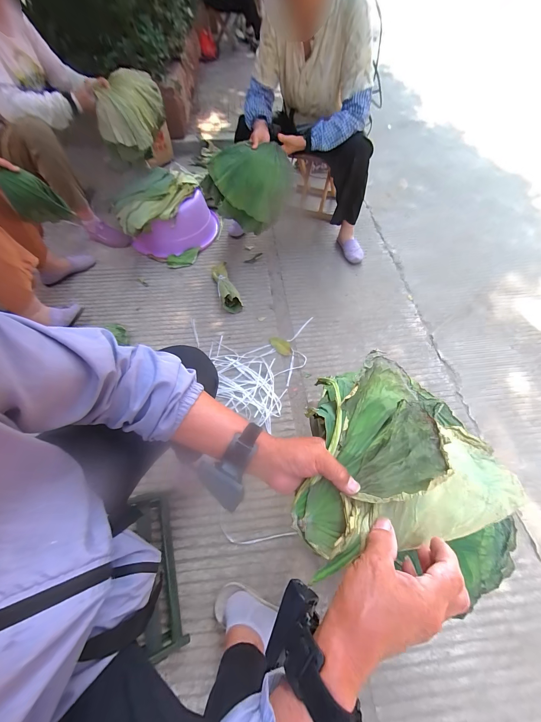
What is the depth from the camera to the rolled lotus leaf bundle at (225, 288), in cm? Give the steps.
Edges: (218, 263), (235, 313)
Actual size across the view ≈ 22.6 cm
Size in pixels = sqrt((235 - 218)^2 + (313 - 263)^2) = 53 px
Focal length ≈ 260 px
Depth = focal length * actual size / size in pixels = 260 * 22.6 / 53 = 110.9 cm
